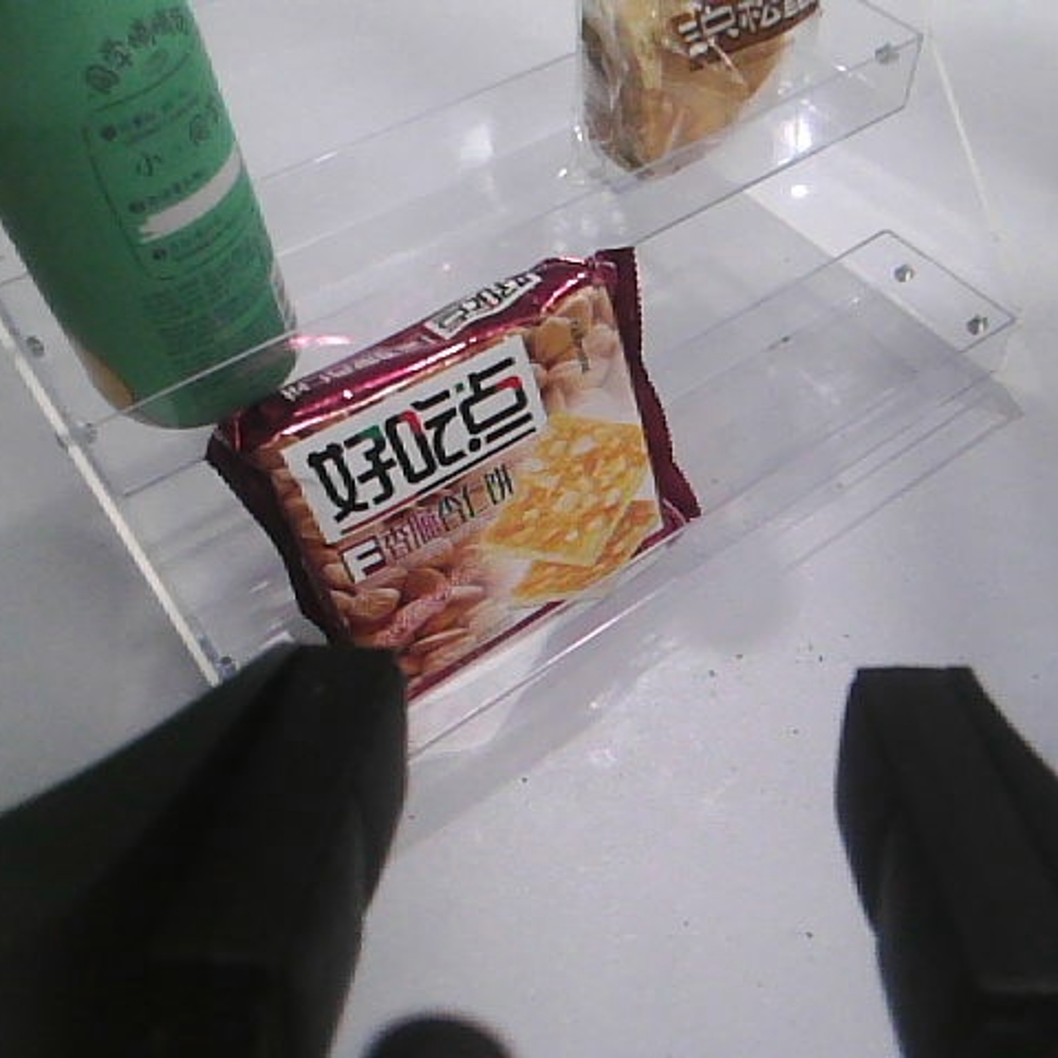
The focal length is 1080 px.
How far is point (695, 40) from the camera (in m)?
0.377
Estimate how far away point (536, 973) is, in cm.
33.7
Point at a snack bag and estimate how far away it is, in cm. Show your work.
Location: (463, 479)
Edges: (291, 573), (644, 374)
Apparent size = sqrt((644 - 291)^2 + (573 - 374)^2) = 405 px
Physical size: about 13.4 cm
Distance from the camera = focal length * physical size / apparent size = 1080 * 13.4 / 405 = 35.7 cm
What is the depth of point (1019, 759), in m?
0.096
